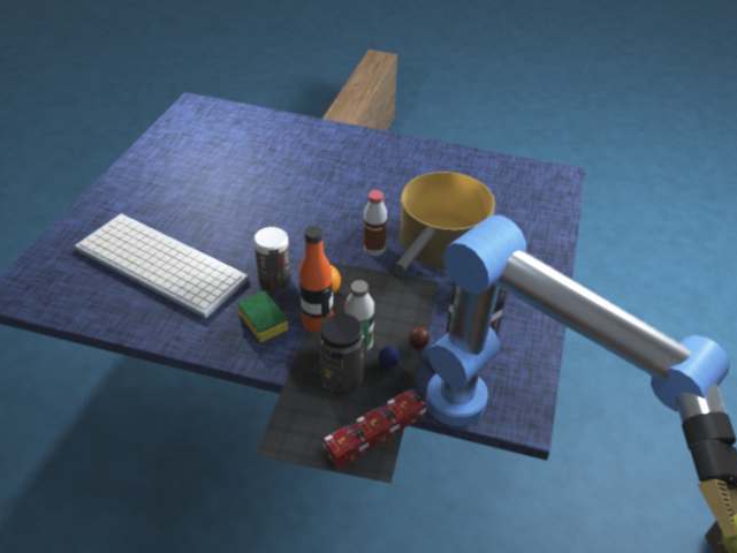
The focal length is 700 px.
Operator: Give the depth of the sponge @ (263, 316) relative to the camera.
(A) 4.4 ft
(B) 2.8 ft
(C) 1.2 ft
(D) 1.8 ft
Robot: (A)
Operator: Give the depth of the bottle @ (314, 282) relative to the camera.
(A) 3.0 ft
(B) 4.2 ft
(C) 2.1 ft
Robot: (B)
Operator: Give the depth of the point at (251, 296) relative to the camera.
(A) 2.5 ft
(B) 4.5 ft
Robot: (B)
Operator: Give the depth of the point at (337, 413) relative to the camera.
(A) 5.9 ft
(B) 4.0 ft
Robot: (B)
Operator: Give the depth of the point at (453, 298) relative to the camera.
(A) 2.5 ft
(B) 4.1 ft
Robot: (B)
